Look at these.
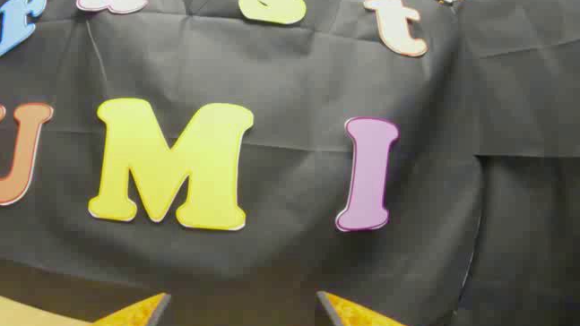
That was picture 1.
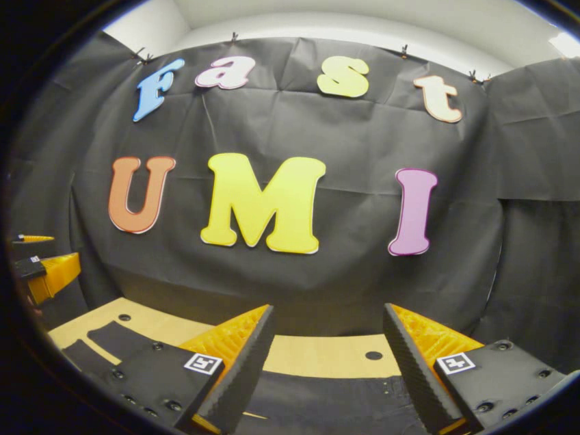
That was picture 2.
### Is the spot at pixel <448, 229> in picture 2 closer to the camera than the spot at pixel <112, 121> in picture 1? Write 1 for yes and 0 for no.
0

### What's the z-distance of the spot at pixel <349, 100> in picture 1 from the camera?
roughly 673 mm

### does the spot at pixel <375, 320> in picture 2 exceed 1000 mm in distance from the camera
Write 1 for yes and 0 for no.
0

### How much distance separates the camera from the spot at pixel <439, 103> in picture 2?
roughly 574 mm

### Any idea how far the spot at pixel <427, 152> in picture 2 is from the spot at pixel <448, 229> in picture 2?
roughly 298 mm

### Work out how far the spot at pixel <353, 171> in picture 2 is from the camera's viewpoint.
roughly 583 mm

